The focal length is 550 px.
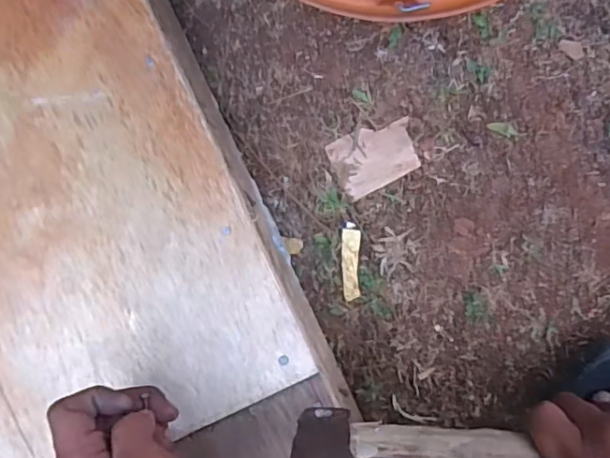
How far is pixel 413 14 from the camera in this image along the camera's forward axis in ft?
0.908

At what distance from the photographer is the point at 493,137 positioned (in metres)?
0.426

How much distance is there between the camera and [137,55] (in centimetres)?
41.6

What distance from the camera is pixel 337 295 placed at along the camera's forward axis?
46.4 cm

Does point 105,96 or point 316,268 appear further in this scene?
point 316,268

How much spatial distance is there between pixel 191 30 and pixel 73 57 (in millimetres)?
99

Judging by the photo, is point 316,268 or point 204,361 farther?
point 316,268

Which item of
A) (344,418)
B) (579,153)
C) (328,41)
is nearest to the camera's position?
(344,418)

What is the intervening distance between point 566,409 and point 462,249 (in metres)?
0.147

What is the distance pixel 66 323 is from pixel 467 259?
308 mm

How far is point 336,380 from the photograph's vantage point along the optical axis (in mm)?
430

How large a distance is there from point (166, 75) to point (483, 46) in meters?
0.247

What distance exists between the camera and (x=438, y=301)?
1.467 feet

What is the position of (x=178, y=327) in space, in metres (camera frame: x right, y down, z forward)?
(-0.089, 0.070, 0.420)

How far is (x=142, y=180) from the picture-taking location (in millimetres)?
420

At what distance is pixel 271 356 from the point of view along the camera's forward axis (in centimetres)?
41.0

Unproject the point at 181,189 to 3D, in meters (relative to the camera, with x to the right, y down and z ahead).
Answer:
(-0.087, -0.029, 0.415)

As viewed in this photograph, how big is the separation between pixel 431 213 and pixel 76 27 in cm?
30.5

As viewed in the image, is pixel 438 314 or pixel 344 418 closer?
pixel 344 418

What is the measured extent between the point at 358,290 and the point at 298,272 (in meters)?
0.053

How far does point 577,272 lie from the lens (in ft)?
1.381

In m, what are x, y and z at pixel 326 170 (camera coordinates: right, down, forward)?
(0.019, -0.049, 0.458)

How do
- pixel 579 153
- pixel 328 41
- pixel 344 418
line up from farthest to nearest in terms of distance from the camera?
pixel 328 41
pixel 579 153
pixel 344 418
